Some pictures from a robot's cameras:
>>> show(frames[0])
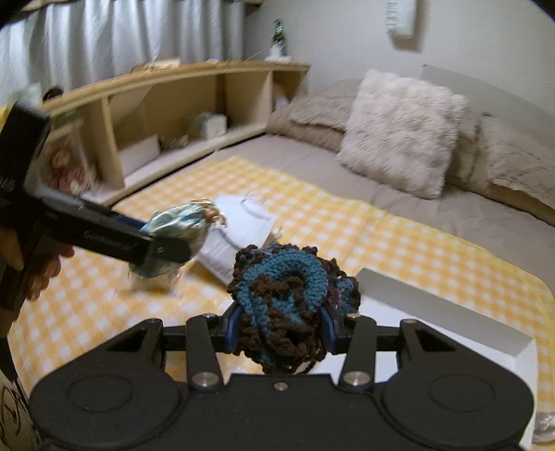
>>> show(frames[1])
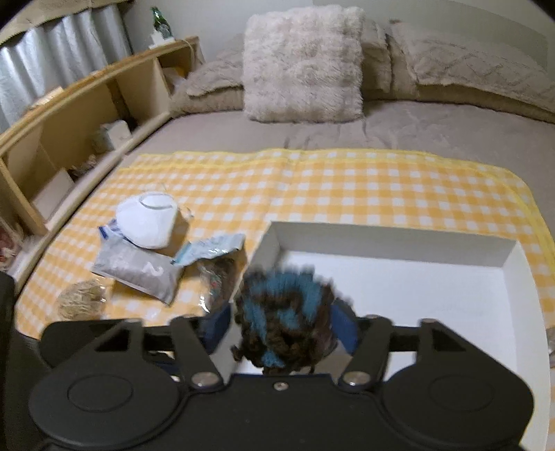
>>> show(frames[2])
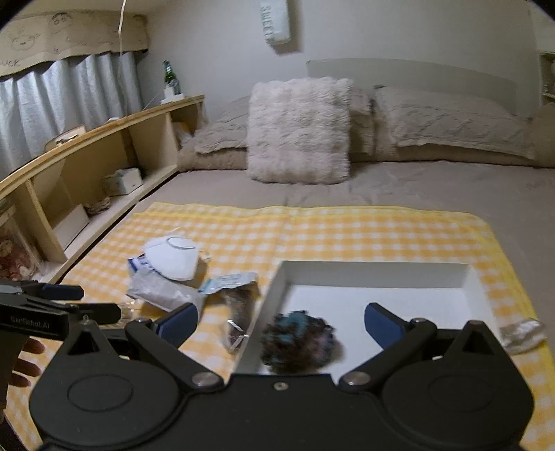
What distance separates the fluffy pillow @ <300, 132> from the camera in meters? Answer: 0.740 m
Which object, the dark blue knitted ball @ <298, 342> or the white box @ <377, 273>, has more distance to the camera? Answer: the white box
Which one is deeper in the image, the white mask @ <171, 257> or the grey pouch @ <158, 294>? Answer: the white mask
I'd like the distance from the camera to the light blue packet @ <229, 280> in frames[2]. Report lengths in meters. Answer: 0.441 m
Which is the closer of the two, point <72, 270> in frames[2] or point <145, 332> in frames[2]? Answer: point <145, 332> in frames[2]
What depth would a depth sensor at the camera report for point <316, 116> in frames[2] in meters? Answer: 0.719 m
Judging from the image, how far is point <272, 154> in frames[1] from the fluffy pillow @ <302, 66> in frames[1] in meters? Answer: 0.270 m
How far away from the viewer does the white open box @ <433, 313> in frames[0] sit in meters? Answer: 0.319 m
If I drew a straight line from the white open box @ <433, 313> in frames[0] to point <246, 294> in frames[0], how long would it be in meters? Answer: 0.317 m
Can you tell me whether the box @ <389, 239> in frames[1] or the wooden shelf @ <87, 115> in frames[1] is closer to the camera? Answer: the box
